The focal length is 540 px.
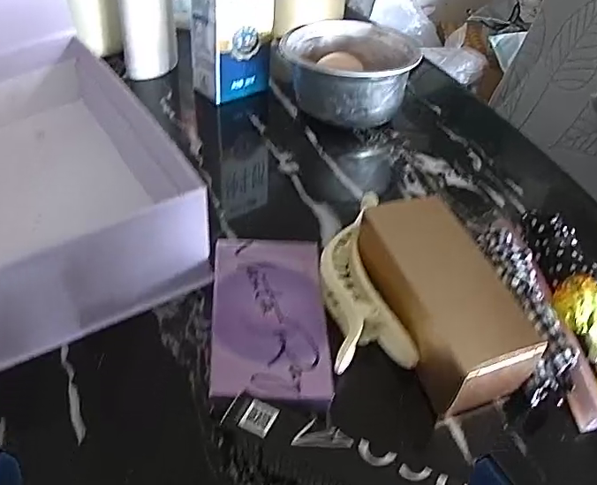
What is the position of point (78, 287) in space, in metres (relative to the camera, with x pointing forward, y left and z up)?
(0.221, 0.095, -0.019)

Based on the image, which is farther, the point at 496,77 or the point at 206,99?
the point at 496,77

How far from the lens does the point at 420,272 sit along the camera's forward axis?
234mm

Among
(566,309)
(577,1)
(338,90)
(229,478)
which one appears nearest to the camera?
(229,478)

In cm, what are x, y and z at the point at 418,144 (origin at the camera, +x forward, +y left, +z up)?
(38.1, -8.7, 7.1)

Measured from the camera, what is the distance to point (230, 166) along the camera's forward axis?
13.47 inches

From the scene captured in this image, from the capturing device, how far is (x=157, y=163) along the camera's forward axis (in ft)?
0.918

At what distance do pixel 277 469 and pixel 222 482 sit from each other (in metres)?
0.025

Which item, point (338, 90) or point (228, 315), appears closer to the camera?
point (228, 315)

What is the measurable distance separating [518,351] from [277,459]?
105mm

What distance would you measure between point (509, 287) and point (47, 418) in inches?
8.57

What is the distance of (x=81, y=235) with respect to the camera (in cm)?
20.6

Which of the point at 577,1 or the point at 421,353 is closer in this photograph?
the point at 421,353

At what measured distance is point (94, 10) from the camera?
0.405 m

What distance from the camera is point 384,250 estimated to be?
24.8 cm

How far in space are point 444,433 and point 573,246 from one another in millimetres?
133

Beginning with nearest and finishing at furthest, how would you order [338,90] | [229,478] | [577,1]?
1. [229,478]
2. [338,90]
3. [577,1]

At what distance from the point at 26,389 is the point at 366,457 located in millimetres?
151

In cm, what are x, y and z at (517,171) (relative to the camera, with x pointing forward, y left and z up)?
(37.0, -16.0, 5.3)

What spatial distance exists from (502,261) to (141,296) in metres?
0.175

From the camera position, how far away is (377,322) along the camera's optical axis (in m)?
0.238

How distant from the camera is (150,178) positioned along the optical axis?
298mm

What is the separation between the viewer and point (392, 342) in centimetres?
23.7
